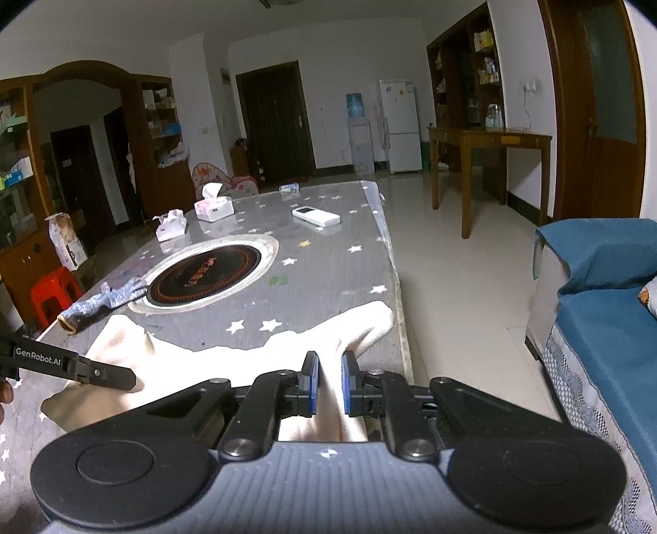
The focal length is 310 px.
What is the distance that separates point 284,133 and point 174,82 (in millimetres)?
1975

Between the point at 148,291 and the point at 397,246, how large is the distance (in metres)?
1.800

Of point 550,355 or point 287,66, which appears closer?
point 550,355

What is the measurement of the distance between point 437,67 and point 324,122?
6.566 ft

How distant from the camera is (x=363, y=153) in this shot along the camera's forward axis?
4472 mm

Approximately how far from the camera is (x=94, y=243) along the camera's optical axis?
3710mm

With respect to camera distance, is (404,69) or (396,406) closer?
(396,406)

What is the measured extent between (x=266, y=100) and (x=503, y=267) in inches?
170.35

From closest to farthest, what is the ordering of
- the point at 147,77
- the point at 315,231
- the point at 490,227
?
the point at 315,231, the point at 490,227, the point at 147,77

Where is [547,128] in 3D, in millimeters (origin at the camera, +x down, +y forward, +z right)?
(-1149, 1595, 1619)

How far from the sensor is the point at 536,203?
6.675 ft

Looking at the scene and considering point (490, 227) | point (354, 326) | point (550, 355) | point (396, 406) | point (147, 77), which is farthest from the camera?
point (147, 77)

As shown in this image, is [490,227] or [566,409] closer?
[566,409]

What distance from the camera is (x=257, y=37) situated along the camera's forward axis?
357.6cm

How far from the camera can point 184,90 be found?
10.913 feet

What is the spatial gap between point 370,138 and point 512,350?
4.129 metres

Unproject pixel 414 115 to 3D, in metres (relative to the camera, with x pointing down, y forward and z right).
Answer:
(-2.462, 3.837, 1.266)

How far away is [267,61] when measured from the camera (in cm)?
380.5

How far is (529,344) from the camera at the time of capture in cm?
104.7

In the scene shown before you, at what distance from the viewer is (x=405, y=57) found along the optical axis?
369.0cm

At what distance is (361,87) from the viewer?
13.139 ft

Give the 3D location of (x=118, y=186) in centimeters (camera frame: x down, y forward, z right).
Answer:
(-156.5, 386.0, -334.1)

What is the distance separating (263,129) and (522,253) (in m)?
4.232
